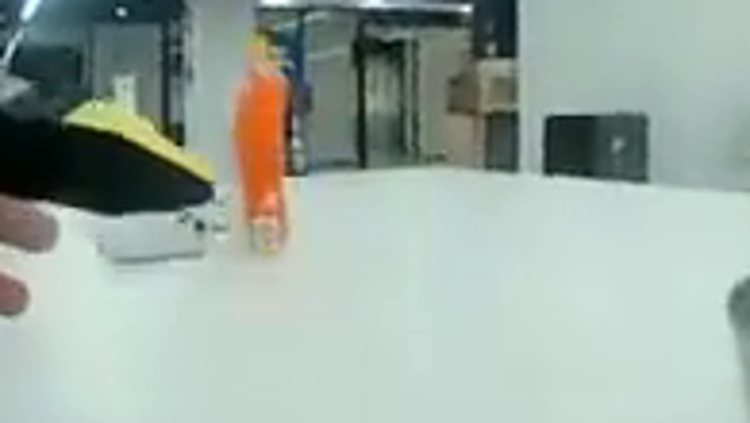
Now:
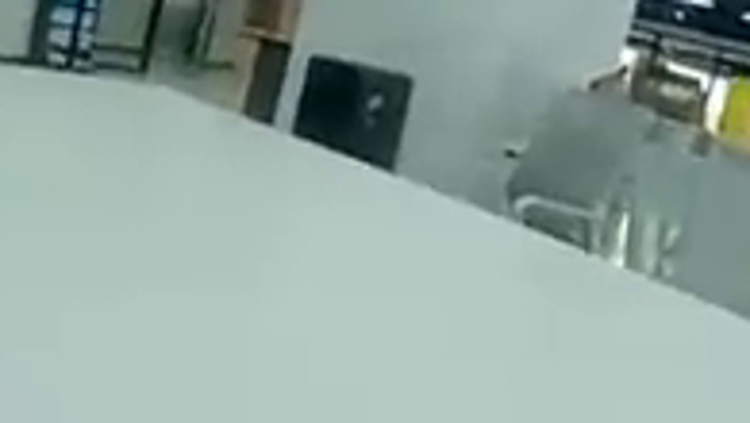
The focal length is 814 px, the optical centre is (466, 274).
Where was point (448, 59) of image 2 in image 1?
[670, 89]
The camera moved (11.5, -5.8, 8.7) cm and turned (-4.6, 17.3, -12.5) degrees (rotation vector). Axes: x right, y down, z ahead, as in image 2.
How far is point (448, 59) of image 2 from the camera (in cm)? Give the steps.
Match in image 1: (670, 89)
Lens distortion: too large to triangulate
Depth by eye ≈ 302.5 cm
